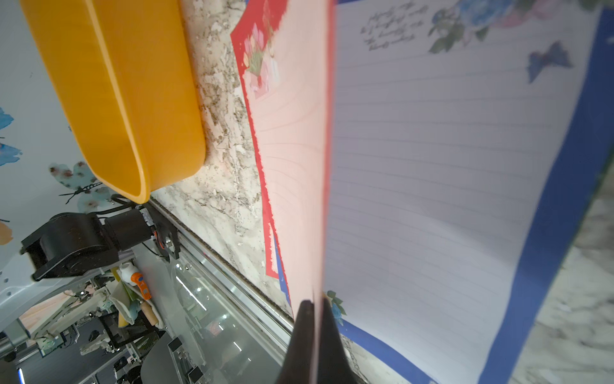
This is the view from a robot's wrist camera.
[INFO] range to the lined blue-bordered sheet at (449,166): 10.9 centimetres
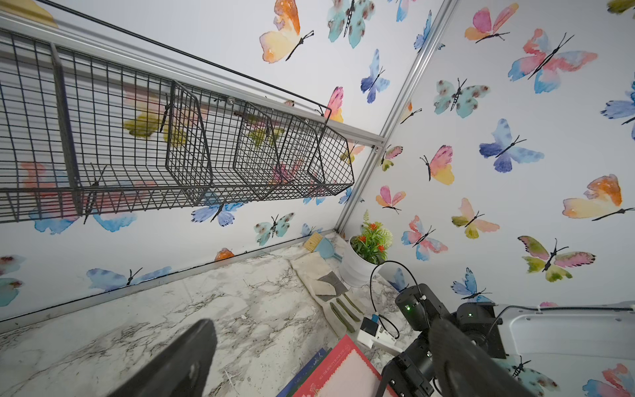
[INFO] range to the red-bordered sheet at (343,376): 39.6 centimetres
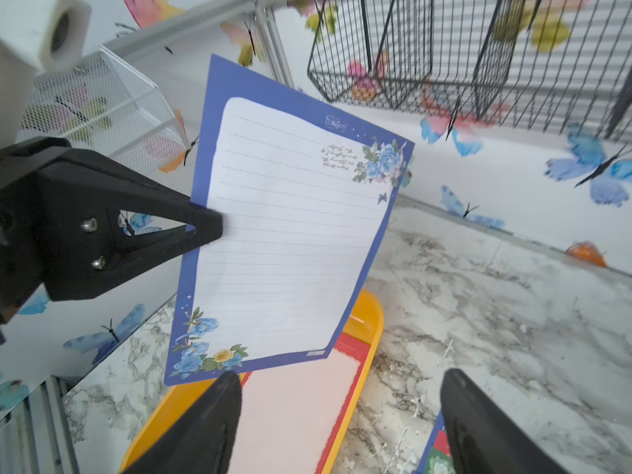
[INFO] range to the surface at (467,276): 45.1 centimetres
